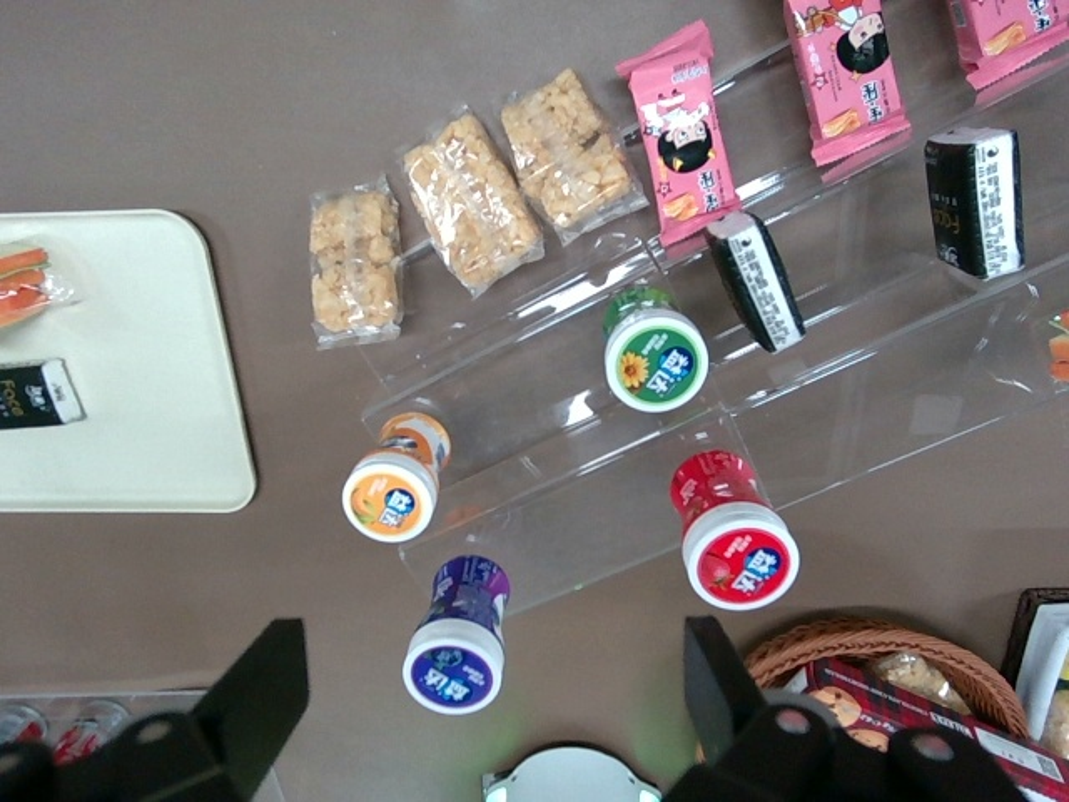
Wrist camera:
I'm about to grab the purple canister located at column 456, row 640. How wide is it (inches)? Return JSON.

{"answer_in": 2.0}

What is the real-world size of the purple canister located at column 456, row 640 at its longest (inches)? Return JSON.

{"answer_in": 3.7}

